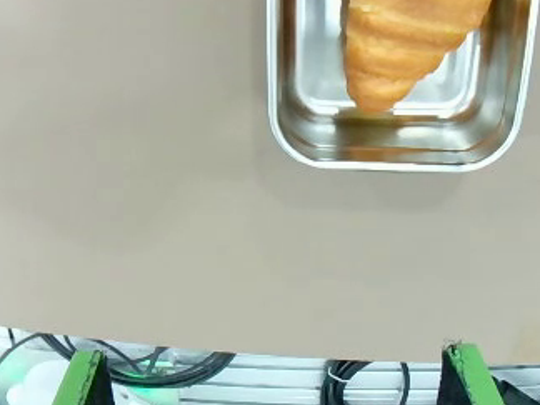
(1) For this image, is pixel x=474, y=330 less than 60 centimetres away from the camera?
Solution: Yes.
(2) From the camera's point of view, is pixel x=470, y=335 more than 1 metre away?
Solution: No.
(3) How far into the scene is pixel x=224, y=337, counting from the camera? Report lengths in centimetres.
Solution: Approximately 43.2 centimetres.
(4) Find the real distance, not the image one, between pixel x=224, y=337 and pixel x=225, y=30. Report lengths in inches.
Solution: Approximately 8.7 inches.
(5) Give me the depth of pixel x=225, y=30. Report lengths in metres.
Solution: Approximately 0.325 metres.
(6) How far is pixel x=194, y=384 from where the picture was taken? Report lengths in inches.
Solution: Approximately 24.3 inches.
